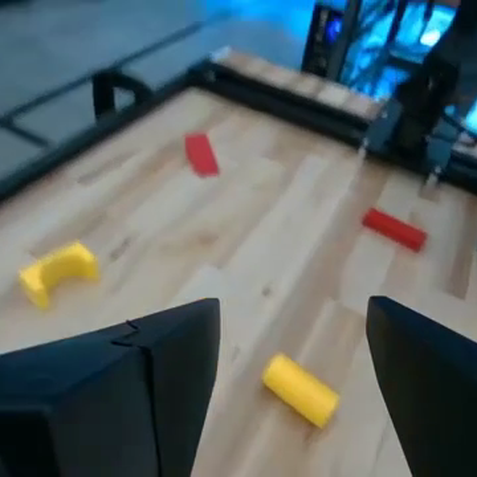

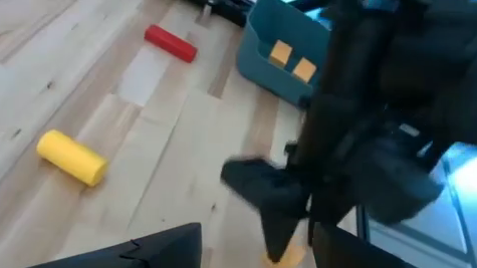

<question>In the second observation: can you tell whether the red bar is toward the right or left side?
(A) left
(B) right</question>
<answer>A</answer>
